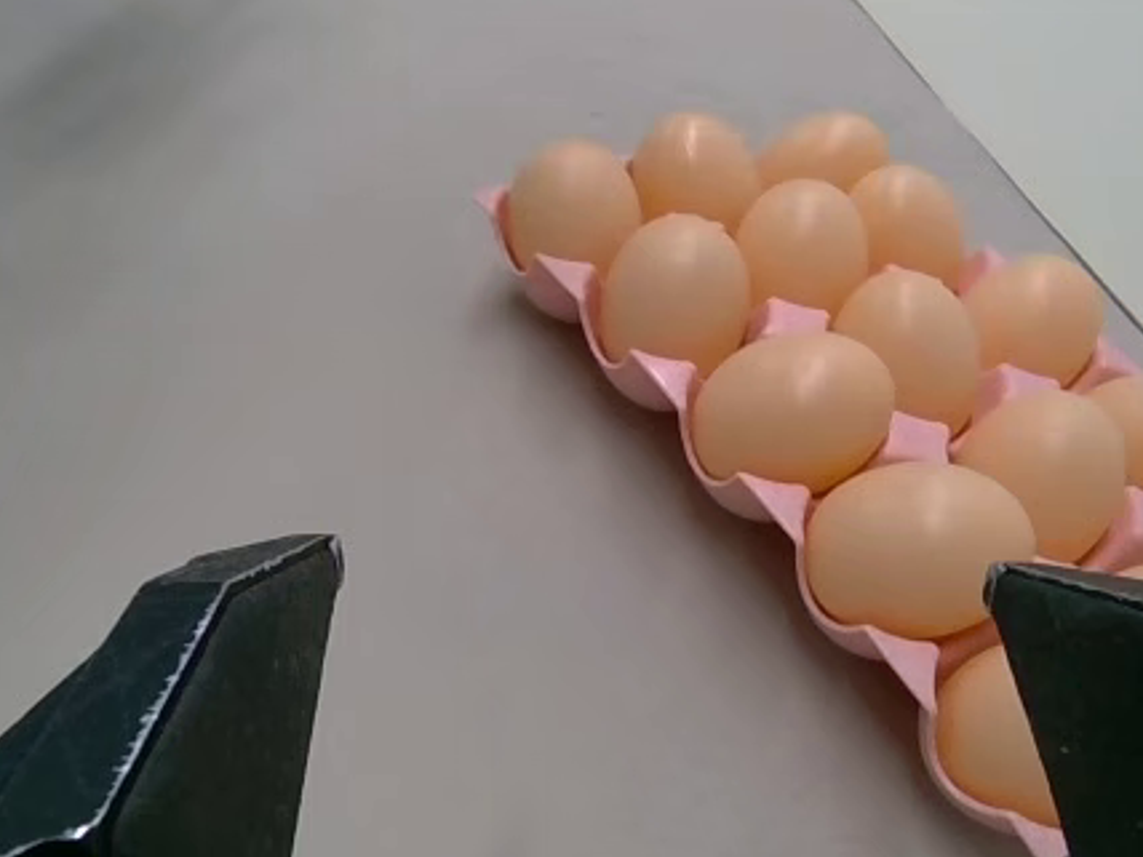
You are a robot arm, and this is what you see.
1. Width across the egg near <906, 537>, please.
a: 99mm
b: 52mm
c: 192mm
b
